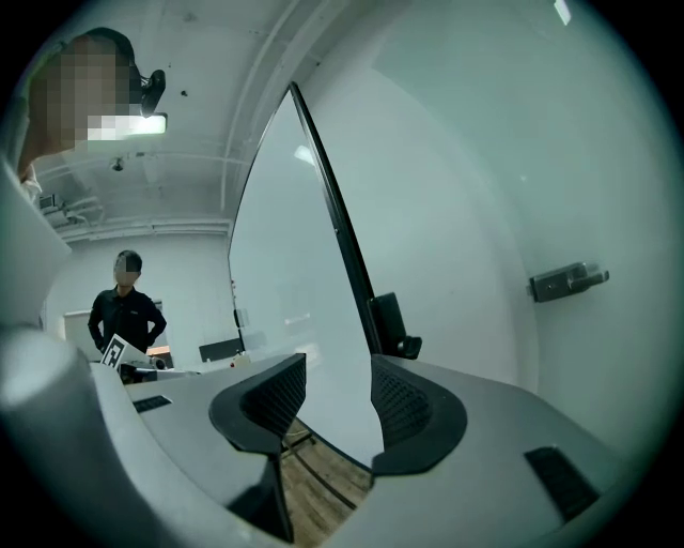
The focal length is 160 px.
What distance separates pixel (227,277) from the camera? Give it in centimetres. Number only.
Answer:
226.3
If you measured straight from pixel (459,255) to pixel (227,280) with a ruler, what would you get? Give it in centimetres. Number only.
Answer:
282.3
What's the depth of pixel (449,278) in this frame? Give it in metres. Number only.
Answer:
0.503
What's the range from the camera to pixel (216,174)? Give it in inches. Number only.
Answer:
79.4
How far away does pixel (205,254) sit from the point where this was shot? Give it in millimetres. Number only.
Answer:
2130
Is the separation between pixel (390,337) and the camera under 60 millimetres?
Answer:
no
